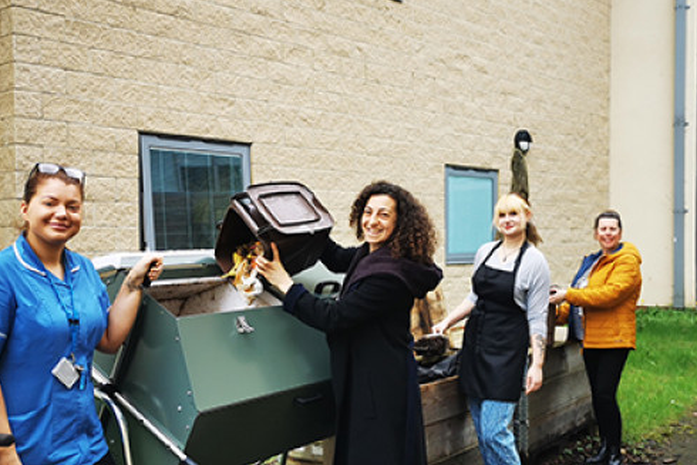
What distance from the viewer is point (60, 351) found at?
8.24 ft

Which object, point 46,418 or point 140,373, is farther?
point 140,373

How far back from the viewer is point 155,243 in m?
6.40

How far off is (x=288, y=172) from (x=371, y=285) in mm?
4420

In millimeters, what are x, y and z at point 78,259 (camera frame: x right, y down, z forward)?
(-986, 97, 2760)

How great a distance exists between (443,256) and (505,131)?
2205 millimetres

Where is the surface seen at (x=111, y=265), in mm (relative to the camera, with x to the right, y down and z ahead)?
(-993, 136, 3155)

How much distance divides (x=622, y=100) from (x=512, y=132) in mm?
3862

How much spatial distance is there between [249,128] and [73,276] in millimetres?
4454

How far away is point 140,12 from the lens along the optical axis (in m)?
6.13

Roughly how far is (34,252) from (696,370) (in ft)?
25.4

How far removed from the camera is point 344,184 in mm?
7894

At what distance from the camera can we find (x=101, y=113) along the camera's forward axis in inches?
233

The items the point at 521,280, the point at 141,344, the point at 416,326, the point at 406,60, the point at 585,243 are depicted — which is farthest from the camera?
the point at 585,243

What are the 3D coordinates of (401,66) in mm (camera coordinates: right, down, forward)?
(633, -1966, 8560)

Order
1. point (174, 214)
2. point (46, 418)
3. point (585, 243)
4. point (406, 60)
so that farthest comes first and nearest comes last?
1. point (585, 243)
2. point (406, 60)
3. point (174, 214)
4. point (46, 418)

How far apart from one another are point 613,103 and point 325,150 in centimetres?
761

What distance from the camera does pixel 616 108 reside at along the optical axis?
1309 cm

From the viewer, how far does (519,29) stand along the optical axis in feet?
34.4

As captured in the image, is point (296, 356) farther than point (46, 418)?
Yes

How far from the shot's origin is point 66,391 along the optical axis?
2.54m

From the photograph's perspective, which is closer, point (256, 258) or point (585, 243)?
point (256, 258)

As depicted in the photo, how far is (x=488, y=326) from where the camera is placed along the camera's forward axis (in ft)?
13.8
